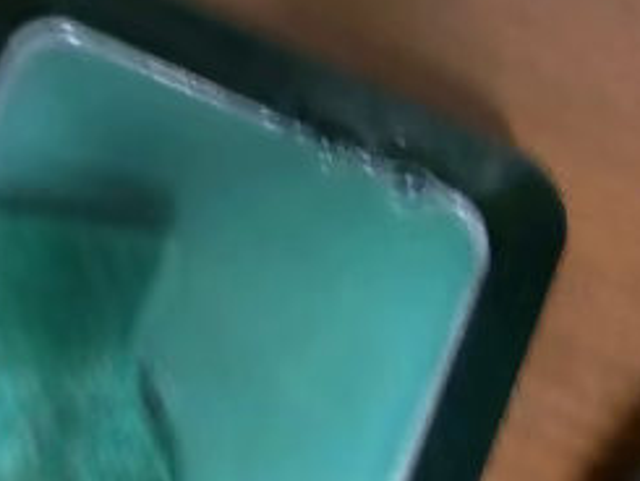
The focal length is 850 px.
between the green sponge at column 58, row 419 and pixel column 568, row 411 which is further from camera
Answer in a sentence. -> For the green sponge at column 58, row 419 versus pixel column 568, row 411, the deeper object is pixel column 568, row 411.
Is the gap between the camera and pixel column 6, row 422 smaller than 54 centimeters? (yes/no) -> Yes
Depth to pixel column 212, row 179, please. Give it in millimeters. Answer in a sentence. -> From the lens, pixel column 212, row 179 is about 277 millimeters away.
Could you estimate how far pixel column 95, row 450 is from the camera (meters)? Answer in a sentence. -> Measured from the camera, pixel column 95, row 450 is 0.251 meters away.
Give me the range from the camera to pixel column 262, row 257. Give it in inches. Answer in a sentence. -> From the viewpoint of this photo, pixel column 262, row 257 is 10.9 inches away.
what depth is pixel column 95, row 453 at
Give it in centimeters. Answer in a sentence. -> Pixel column 95, row 453 is at a depth of 25.1 centimeters.
